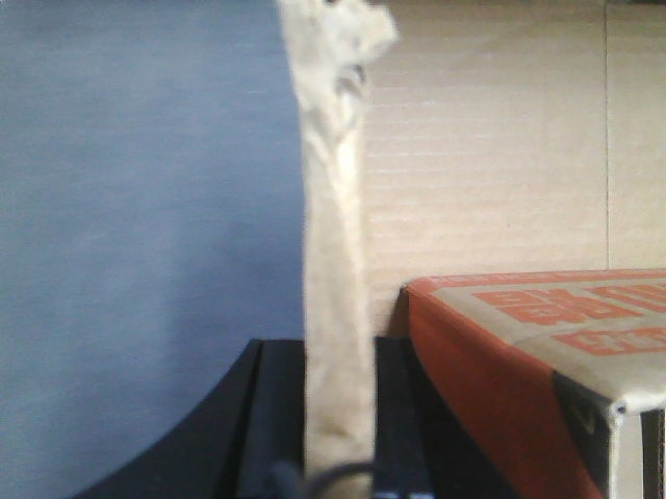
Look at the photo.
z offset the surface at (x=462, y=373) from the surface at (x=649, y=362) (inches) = 1.6
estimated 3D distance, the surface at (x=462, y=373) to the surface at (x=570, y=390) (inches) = 1.9
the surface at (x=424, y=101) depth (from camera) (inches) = 10.0
